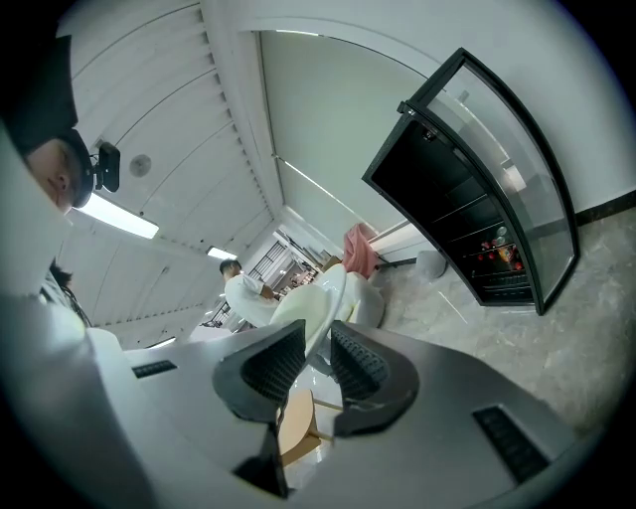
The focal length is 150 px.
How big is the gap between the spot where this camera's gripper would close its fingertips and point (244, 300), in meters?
1.18

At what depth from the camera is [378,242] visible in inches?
80.98

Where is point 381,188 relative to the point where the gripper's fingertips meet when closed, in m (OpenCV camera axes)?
(0.278, -0.304, 0.469)

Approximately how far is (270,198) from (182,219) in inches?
72.45

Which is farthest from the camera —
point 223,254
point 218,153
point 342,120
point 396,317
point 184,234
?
point 223,254

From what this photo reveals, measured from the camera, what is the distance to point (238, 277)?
3.677 feet

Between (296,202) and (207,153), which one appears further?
(296,202)

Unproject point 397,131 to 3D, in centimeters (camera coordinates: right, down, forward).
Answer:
(24.3, -35.2, 35.3)

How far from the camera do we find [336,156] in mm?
1392

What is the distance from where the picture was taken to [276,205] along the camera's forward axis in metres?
3.55

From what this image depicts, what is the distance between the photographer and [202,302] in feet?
12.40

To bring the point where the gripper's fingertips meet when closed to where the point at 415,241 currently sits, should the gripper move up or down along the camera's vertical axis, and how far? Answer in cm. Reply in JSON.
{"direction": "up", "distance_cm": 12.4}

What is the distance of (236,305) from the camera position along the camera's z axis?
1.10 meters

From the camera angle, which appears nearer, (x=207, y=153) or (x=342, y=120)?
(x=342, y=120)

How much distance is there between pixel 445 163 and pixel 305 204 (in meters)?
2.52

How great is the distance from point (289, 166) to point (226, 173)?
971mm

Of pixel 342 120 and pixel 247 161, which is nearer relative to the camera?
pixel 342 120

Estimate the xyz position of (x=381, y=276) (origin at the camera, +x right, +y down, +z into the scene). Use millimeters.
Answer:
(960, 420, 2106)

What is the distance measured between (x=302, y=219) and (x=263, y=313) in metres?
2.80

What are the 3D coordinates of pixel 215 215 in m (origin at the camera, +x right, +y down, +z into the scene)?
(-1.760, -0.580, 2.303)

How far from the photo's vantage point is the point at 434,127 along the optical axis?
25.1 centimetres

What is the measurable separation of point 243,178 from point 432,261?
289.1 cm

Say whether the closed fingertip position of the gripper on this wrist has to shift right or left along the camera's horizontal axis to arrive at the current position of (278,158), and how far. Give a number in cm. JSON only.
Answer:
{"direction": "left", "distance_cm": 57.1}

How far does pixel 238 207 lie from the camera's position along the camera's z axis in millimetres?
2745

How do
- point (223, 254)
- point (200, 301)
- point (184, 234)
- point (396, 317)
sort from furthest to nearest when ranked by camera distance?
point (200, 301), point (223, 254), point (184, 234), point (396, 317)

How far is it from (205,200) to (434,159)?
263.1 cm

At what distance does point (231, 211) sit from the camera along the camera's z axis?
261.5 cm
